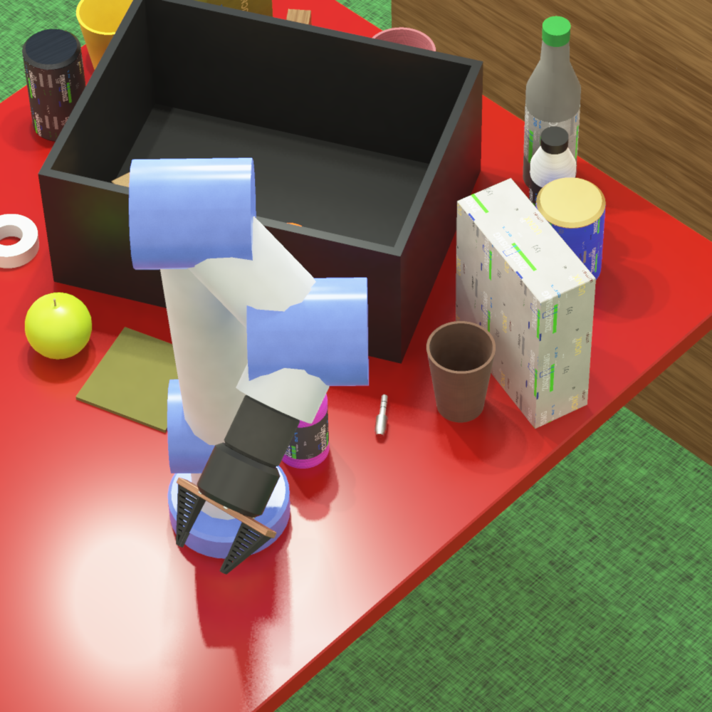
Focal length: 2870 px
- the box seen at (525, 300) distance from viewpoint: 9.5 feet
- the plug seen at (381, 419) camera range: 9.9 feet
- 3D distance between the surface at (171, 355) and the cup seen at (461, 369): 1.0 feet
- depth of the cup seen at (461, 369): 9.9 feet
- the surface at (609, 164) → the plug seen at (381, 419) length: 2.8 feet
